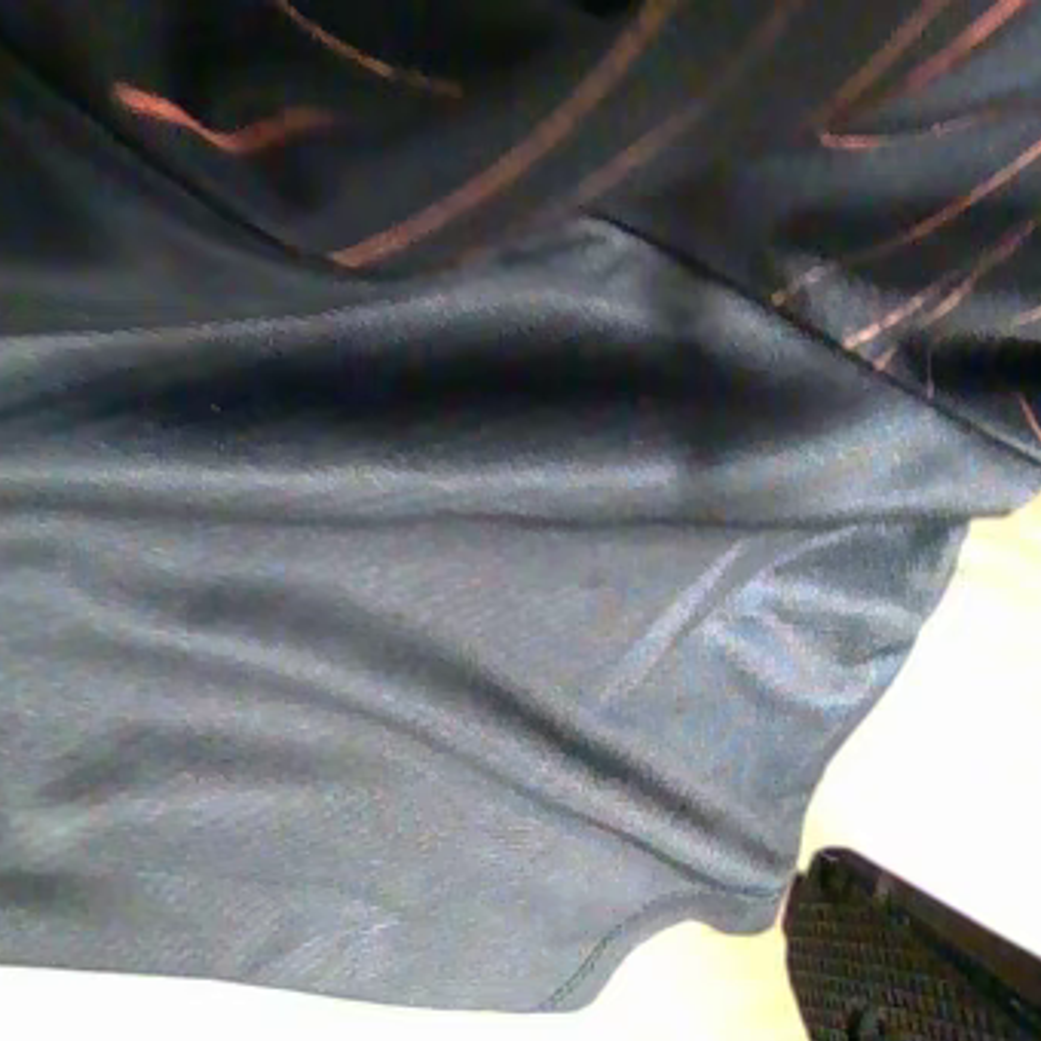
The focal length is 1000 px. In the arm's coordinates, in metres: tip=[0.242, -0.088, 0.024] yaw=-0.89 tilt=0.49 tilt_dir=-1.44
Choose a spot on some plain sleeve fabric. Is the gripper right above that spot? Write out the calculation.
Plain sleeve fabric: pixel (319, 641)
Spot straight below the gripper: (255, 641)
Error right in the image ~ 0.008 m
Error up in the image ~ -0.004 m
Image right, in the arm's axes = (cos(yaw), sin(yaw)) = (cos(-0.89), sin(-0.89)) = (0.629, -0.777)
Image up, in the arm's axes = (-sin(yaw), cos(yaw)) = (0.777, 0.629)
Move = error right * image right + error up * image up = 0.008 * (0.629, -0.777) + (-0.004) * (0.777, 0.629) = (0.002, -0.009) m
New position = tip + move = (0.242, -0.088) + (0.002, -0.009) = (0.244, -0.097) m
Length of the move = sqrt(0.002**2 + (-0.009)**2) = 0.009 m
Lined up (within 0.02 m)? 0.009 < 0.02, so yes
